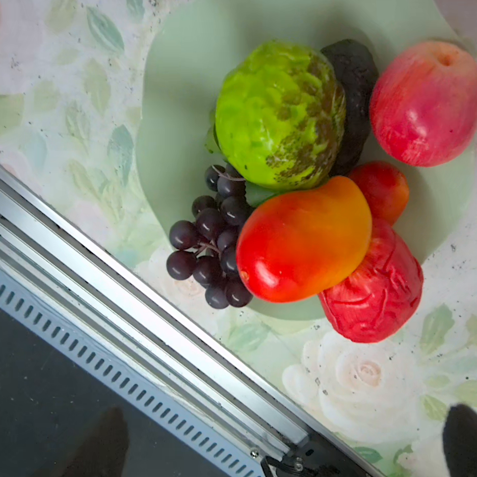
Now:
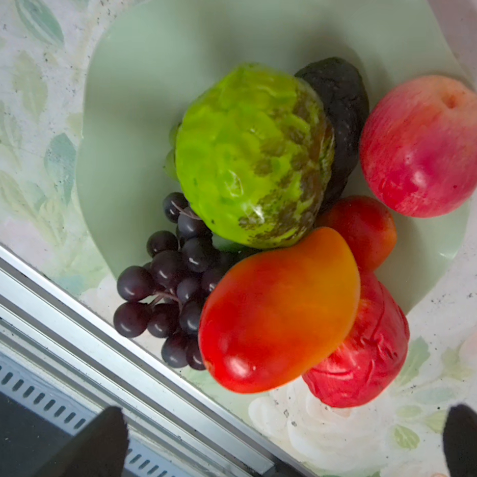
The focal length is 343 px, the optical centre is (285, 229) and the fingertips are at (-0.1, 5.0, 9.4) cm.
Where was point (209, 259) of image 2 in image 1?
[243, 213]
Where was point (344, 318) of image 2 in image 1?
[357, 243]
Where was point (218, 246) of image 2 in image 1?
[251, 203]
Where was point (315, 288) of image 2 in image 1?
[331, 214]
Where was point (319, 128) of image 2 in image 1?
[330, 85]
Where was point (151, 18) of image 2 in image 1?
[194, 15]
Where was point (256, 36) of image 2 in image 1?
[280, 28]
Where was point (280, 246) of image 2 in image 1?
[301, 187]
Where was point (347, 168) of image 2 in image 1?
[361, 134]
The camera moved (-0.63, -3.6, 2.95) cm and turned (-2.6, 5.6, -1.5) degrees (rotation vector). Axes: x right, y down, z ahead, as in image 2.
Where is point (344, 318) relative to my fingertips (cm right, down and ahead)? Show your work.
In image 1: (357, 243)
Lens distortion: small
Corrected for the turn = (357, 243) rotated by (2.6, -5.6, 1.5) degrees = (322, 229)
Parallax in y = 229 − 318 = -89 px
Pixels from centre = 229 − 229 = 0 px
Depth = (focal length × move down − pixels from centre × move ahead) / parallax = (343 × (-3.6) − 0 × 2.95) / (-89) = (-1234.8 − 0) / (-89) = -1234.8 / (-89) = 13.9 cm
Right of the camera ≈ 2.4 cm
Down from the camera ≈ 3.4 cm
From the fingertips = (right, down, depth) − fingertips = (2.4, 3.4, 13.9) − (-0.1, 5.0, 9.4) = (2.5, -1.6, 4.5) cm
Would the fingertips close on that exact spot? no
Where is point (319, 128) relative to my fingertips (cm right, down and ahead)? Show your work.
In image 1: (330, 85)
Lens distortion: small, but non-square pixels can throw off triangulation
Estimated depth ≈ 14.0 cm
Right of the camera ≈ 1.4 cm
Down from the camera ≈ -3.9 cm
From the fingertips = (right, down, depth) − fingertips = (1.4, -3.9, 14.0) − (-0.1, 5.0, 9.4) = (1.5, -8.9, 4.6) cm
Would the fingertips close on that exact spot? no
